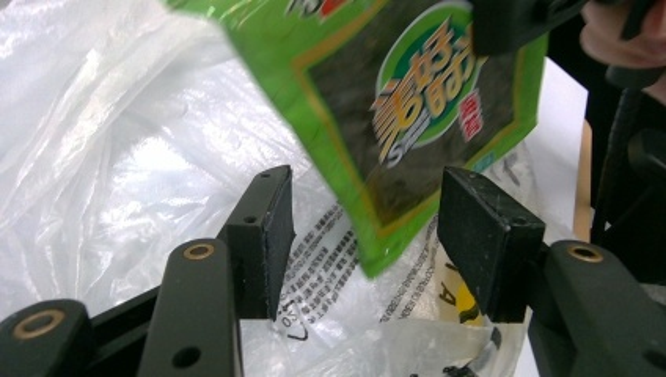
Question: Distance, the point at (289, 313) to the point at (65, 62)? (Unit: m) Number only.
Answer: 0.152

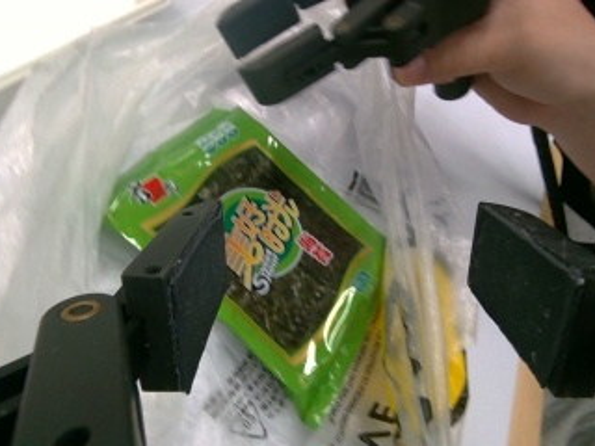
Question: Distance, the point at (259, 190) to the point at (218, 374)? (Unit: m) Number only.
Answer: 0.095

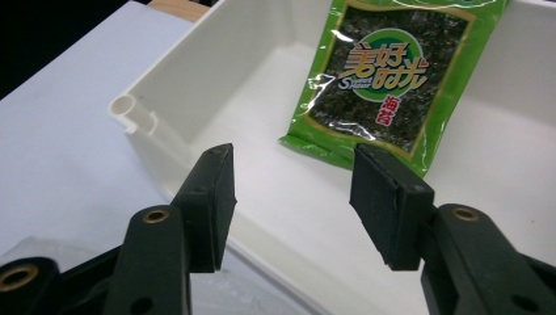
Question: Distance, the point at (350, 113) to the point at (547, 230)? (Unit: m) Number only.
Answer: 0.142

